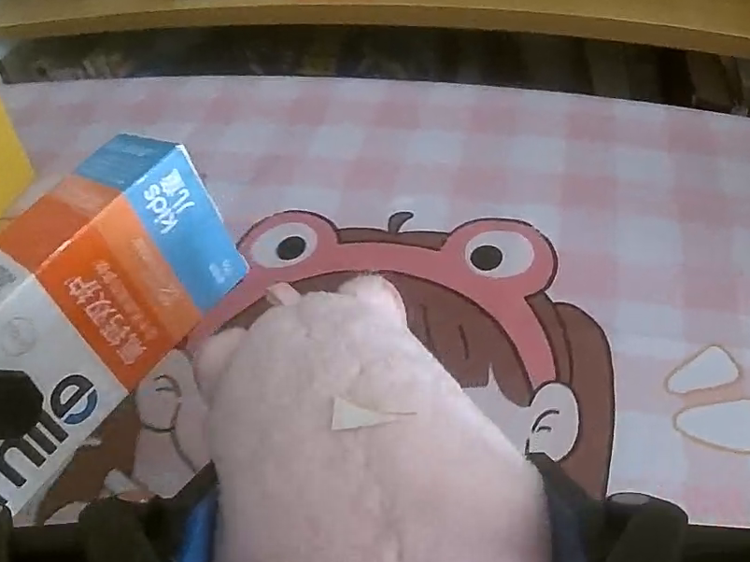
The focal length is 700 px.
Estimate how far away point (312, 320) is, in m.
0.137
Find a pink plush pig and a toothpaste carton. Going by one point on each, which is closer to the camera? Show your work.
Pink plush pig: at (384, 524), depth ≈ 10.2 cm
Toothpaste carton: at (104, 274), depth ≈ 18.8 cm
Compare the depths: 10.2 < 18.8
Closer to the camera: pink plush pig
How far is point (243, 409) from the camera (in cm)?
12.4
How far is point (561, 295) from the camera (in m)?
0.281
